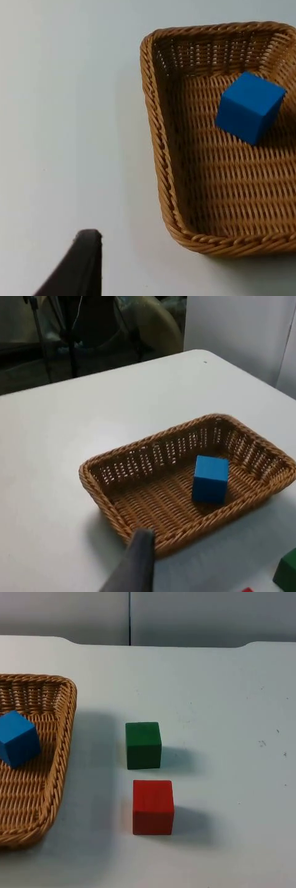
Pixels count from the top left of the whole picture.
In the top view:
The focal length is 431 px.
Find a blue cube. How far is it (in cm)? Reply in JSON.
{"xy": [249, 107], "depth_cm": 45.8}
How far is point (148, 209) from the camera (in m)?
0.455
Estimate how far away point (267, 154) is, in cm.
48.5
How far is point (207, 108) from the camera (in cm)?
53.5
